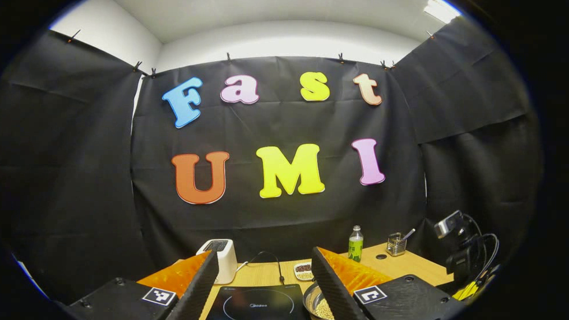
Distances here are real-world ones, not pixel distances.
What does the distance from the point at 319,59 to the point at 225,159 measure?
995 millimetres

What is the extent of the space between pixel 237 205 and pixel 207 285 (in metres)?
0.808

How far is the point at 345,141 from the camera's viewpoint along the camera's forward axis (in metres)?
0.980

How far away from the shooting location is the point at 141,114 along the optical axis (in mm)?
830

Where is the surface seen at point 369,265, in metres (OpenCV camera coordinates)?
(0.363, 0.480, 0.582)

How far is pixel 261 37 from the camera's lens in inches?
45.61

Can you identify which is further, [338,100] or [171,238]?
[338,100]

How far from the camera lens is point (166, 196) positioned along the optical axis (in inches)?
31.04

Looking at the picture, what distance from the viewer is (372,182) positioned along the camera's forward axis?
93.8 centimetres

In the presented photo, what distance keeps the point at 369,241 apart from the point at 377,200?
261 mm

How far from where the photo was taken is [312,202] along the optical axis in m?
0.912

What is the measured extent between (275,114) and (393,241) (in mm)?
929

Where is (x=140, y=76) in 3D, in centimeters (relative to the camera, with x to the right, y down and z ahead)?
(-92.2, -65.9, 82.1)

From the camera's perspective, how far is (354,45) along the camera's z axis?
1231mm

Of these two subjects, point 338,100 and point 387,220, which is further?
point 338,100

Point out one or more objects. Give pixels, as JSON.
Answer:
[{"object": "stand", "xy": [454, 231]}, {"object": "pot", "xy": [313, 301]}, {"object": "cooktop", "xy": [259, 313]}]

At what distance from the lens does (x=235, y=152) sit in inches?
35.81

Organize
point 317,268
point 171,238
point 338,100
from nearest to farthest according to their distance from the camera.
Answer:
point 317,268 → point 171,238 → point 338,100
